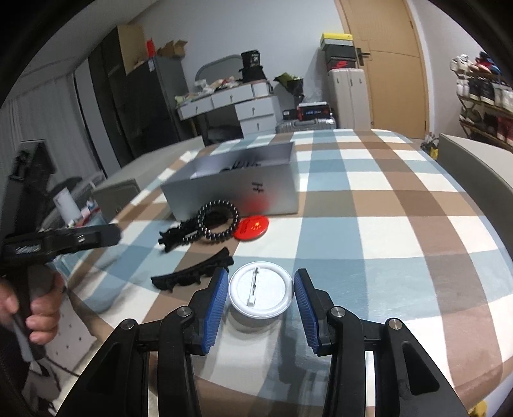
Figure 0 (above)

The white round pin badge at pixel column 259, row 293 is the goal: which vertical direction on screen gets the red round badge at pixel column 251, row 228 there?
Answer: down
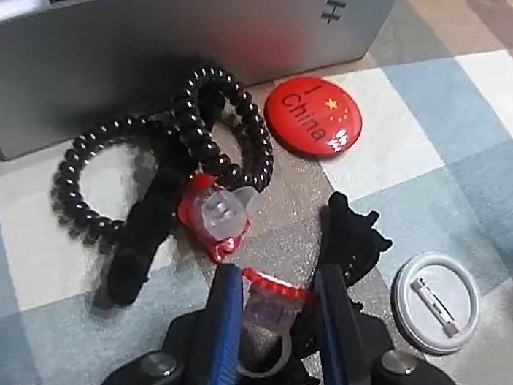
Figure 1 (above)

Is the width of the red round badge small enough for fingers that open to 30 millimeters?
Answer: no
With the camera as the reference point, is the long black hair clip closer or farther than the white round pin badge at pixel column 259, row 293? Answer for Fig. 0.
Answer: farther
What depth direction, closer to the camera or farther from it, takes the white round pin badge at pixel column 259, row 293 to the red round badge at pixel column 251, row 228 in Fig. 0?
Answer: farther
